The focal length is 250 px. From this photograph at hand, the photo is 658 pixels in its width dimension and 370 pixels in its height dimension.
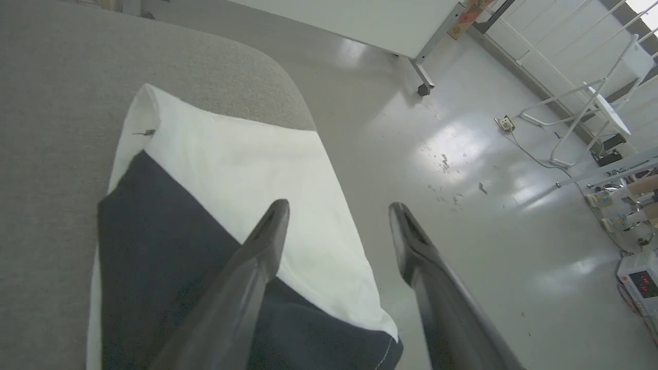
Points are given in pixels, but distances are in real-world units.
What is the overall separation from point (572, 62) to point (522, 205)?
2339 mm

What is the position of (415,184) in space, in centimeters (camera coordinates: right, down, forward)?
(34.4, -0.1, 100.7)

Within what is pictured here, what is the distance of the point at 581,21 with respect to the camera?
2.295 metres

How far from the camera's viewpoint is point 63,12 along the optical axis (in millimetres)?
212

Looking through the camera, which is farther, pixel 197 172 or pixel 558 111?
pixel 558 111

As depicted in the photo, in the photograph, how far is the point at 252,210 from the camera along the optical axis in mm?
193

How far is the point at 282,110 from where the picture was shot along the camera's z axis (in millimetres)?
291

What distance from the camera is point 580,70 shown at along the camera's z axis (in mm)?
2475

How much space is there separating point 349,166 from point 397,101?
0.571 meters

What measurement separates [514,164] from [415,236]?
1795mm

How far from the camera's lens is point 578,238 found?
1434 millimetres

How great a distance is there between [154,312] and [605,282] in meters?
2.098

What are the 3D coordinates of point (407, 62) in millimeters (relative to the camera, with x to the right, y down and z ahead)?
(482, -747, 1536)

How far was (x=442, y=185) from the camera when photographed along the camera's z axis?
1083 mm

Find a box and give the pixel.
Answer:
[640,281]

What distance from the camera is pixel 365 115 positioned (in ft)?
3.537

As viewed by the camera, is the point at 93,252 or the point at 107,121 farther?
the point at 107,121

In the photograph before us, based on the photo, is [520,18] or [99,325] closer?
[99,325]
